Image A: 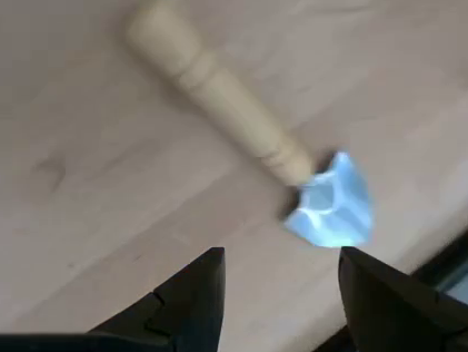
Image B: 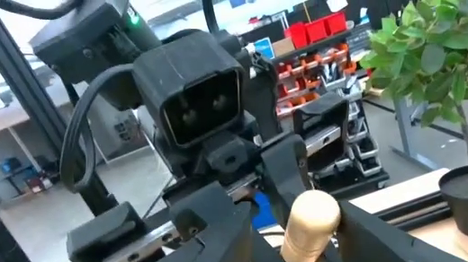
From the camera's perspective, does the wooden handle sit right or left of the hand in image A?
Left.
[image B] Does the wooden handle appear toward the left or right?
Right.
